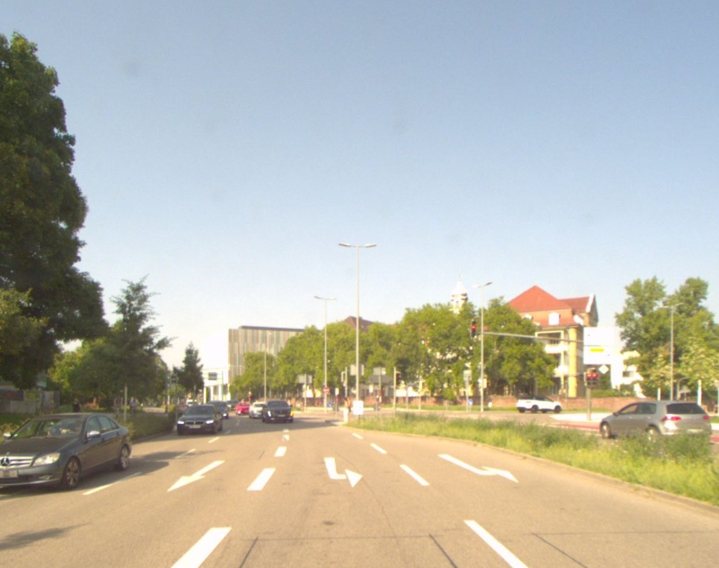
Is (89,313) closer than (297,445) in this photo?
No

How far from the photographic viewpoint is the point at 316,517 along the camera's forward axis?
7.31 meters

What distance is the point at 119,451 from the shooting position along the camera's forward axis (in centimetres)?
1174

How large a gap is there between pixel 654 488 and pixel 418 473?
4971 millimetres

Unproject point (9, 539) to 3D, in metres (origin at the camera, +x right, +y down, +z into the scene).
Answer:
(-4.55, 3.23, 6.24)

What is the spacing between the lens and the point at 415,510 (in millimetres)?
7760

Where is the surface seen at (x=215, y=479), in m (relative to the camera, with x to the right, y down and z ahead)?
(-3.17, 4.20, 11.17)

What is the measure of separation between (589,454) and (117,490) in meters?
10.5

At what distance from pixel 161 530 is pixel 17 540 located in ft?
5.87

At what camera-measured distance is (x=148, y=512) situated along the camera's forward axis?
783cm

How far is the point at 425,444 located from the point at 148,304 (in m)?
13.2

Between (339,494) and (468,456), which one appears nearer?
(339,494)

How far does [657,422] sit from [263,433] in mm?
16354

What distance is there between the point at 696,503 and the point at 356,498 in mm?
4846

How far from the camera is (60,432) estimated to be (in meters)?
12.0

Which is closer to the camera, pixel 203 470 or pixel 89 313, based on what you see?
pixel 203 470

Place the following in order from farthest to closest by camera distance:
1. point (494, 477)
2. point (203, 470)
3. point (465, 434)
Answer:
point (465, 434) > point (203, 470) > point (494, 477)

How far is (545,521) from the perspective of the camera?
703cm

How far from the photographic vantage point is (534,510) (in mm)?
7737

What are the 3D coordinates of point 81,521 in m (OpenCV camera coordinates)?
(-4.10, 3.41, 7.20)

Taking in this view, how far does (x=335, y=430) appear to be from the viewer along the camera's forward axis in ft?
87.7

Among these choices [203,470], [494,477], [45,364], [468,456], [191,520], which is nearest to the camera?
[191,520]

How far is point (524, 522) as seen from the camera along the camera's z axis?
6.98 m
